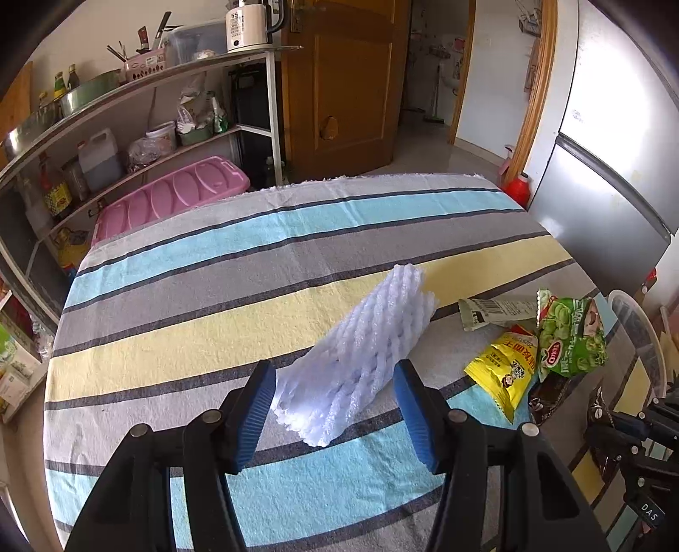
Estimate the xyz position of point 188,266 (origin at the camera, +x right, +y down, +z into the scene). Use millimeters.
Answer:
(-124, -25, 192)

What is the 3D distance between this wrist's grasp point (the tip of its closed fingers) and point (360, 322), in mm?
25

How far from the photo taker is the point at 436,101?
2535mm

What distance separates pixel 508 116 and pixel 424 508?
100.69 inches

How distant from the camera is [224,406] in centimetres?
8.1

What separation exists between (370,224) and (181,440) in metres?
0.218

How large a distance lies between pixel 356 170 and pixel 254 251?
1.320 meters

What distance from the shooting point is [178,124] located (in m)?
0.698

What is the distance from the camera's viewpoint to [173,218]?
234mm

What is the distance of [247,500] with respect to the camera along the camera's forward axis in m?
0.095

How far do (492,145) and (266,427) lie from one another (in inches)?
103.11

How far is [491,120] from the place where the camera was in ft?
5.247

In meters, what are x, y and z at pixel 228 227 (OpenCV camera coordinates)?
(-0.102, -0.065, 0.226)

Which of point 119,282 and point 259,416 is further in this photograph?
point 119,282

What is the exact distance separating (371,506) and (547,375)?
136 millimetres

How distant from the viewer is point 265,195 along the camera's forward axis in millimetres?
256

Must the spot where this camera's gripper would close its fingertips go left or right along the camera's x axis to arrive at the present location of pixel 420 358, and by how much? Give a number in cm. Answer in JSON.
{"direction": "right", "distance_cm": 5.1}

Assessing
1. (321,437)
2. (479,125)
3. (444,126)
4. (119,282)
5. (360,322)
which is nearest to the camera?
(321,437)

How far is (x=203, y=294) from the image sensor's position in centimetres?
17.5

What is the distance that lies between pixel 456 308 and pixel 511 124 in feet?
7.949

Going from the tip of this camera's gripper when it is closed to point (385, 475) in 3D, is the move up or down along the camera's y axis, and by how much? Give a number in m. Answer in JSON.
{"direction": "down", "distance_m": 0.055}

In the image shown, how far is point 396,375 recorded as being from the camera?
0.357 feet

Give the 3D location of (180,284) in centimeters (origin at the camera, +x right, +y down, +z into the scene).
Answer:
(-12.4, -1.0, 18.1)

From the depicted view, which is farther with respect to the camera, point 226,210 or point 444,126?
point 444,126

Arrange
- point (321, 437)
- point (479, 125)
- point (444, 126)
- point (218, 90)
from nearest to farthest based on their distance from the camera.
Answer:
point (321, 437) < point (218, 90) < point (479, 125) < point (444, 126)

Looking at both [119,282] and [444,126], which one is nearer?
[119,282]

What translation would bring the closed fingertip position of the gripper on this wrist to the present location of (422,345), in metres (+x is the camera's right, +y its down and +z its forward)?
(0.054, -0.004, 0.025)
